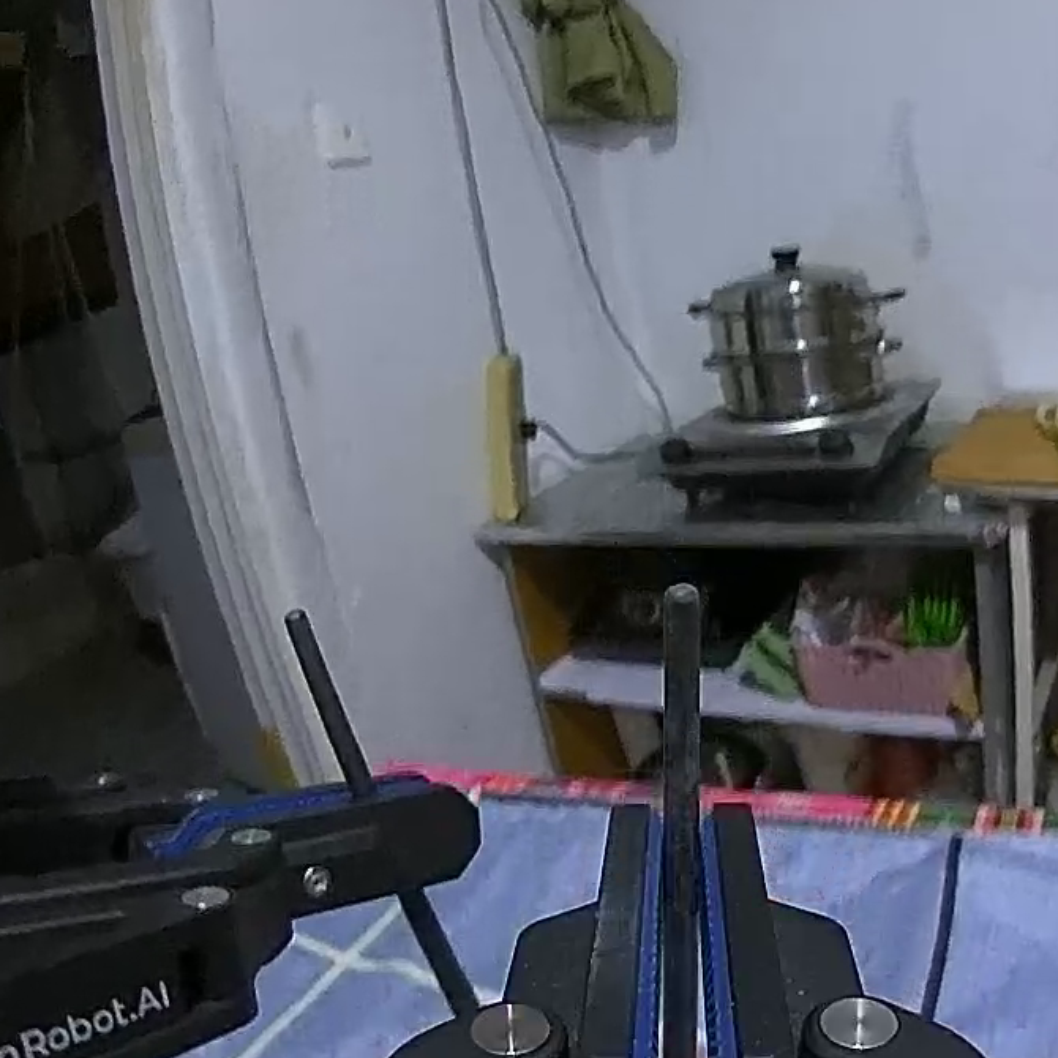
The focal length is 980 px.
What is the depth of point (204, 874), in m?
0.123
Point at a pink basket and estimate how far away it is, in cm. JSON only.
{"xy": [837, 675], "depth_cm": 124.1}
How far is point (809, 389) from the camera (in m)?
1.260
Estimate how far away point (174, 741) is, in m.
2.368
